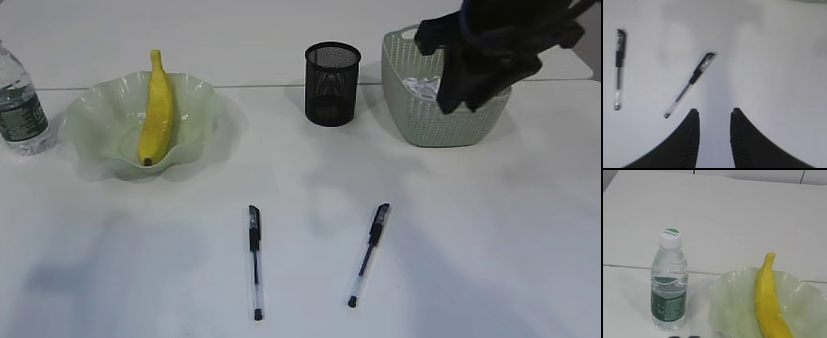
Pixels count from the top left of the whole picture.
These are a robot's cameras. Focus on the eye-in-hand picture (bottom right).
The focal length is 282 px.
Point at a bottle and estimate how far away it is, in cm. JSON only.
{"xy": [669, 289], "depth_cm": 41.7}
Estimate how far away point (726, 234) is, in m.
0.745
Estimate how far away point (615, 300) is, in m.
0.530
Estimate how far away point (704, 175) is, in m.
1.060
